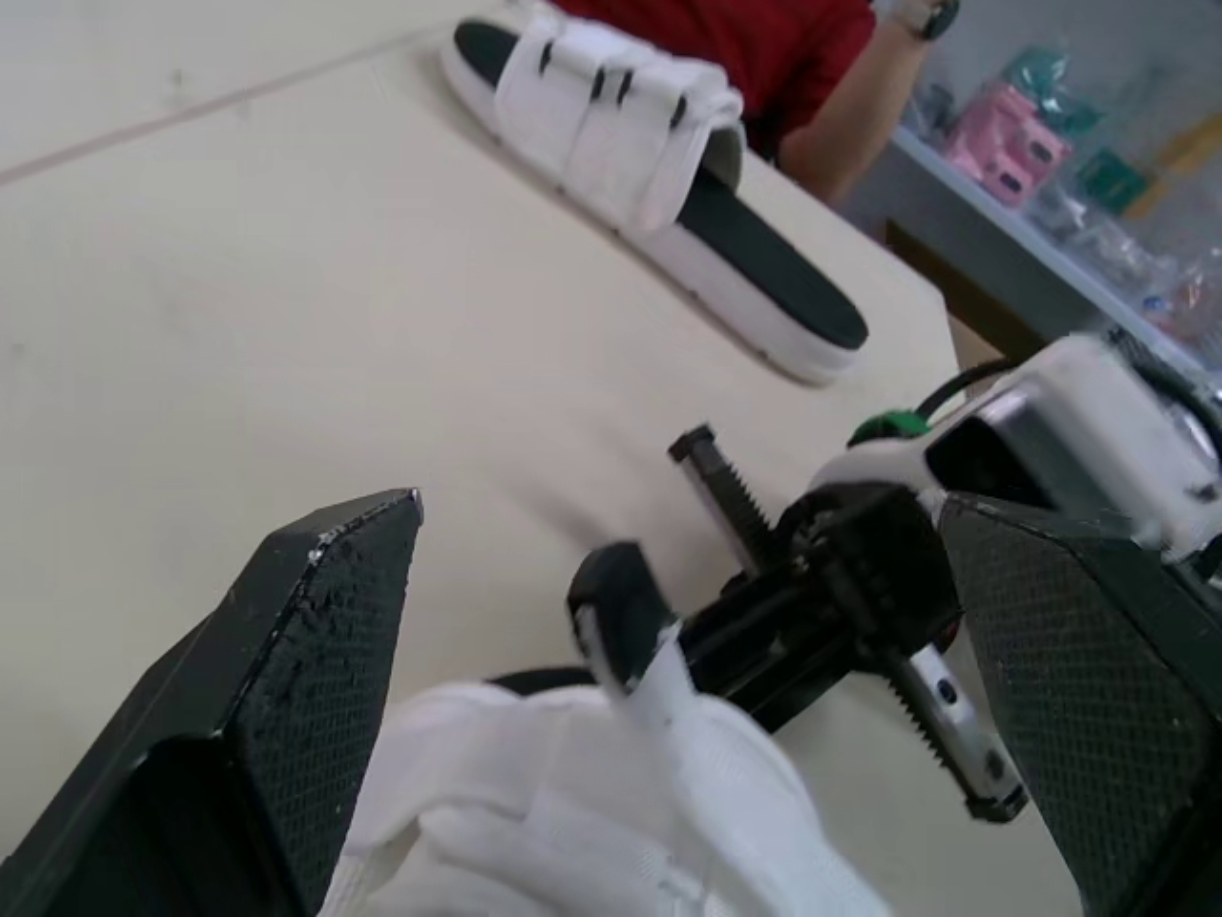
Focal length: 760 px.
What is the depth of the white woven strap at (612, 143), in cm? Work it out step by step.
Real span ≈ 8.1 cm
Endpoints: (590, 207), (648, 45)
Apparent span = √((648 − 590)² + (207 − 45)²) = 172 px
Distance from the camera = focal length × real span ÷ apparent span = 760 × 8.1 ÷ 172 = 35.8 cm
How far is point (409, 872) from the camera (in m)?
0.110
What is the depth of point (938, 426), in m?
0.177
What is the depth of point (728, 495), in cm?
21.0
